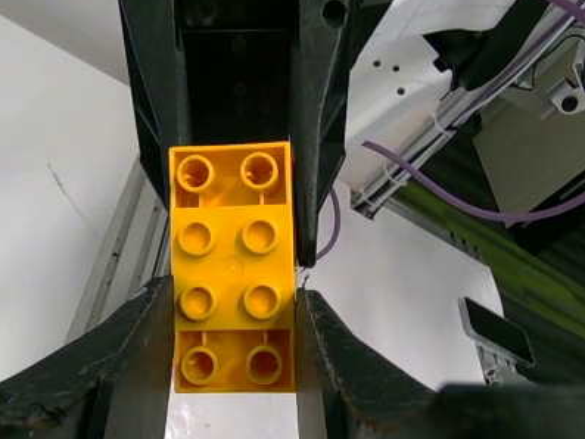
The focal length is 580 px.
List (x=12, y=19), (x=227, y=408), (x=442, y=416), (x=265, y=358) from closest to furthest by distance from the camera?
(x=442, y=416) < (x=265, y=358) < (x=227, y=408) < (x=12, y=19)

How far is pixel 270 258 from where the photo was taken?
0.473 feet

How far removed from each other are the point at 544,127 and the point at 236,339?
396.1 centimetres

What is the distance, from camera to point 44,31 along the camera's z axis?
78.5 cm

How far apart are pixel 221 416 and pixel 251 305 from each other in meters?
0.435

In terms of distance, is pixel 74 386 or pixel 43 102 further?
pixel 43 102

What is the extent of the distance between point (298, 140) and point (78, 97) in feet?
2.003

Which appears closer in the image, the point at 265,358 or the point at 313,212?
the point at 265,358

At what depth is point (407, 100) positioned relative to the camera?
0.535 meters

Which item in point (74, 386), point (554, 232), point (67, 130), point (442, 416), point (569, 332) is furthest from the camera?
point (554, 232)

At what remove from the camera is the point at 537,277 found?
3445 mm

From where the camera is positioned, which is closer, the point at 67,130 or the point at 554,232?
the point at 67,130

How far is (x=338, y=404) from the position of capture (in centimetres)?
7.4

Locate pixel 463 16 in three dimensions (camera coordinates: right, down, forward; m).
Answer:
(0.130, -0.155, 0.453)

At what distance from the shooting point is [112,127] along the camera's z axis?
714mm

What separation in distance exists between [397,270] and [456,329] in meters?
0.124

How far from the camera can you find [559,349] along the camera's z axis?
3019 mm

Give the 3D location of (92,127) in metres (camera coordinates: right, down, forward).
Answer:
(-0.244, -0.112, 0.691)

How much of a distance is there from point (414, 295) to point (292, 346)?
0.761m

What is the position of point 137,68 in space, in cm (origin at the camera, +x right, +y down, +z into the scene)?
(-5.0, -4.9, 18.6)

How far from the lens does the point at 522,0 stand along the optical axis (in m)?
0.471

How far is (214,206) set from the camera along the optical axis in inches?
5.75

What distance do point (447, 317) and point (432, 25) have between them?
555mm
